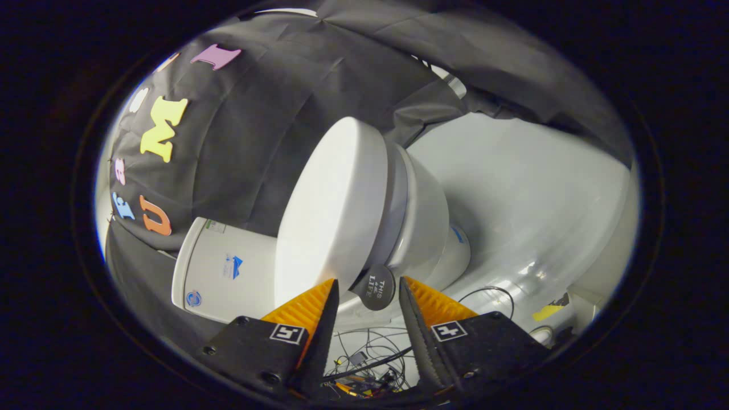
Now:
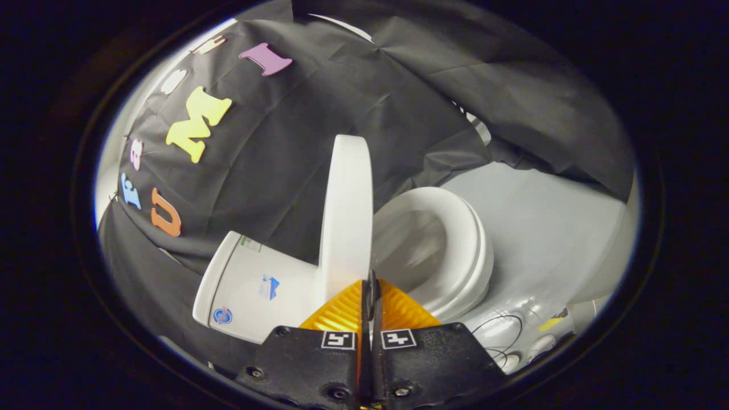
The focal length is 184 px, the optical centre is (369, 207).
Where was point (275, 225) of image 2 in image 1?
[252, 203]
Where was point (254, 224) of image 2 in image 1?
[232, 207]
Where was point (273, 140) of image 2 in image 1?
[233, 123]
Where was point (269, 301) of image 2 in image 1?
[233, 280]
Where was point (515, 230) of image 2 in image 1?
[497, 186]
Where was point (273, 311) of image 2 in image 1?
[236, 290]
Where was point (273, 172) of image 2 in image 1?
[238, 154]
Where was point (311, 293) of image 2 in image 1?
[271, 268]
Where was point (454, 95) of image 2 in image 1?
[408, 48]
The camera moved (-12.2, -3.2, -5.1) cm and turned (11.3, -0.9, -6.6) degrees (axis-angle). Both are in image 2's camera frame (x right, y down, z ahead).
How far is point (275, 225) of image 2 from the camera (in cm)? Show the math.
In image 1: (252, 203)
Lens distortion: too large to triangulate
Depth ≈ 92.4 cm
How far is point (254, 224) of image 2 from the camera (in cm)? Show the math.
In image 1: (232, 207)
Lens distortion: too large to triangulate
Depth ≈ 87.2 cm
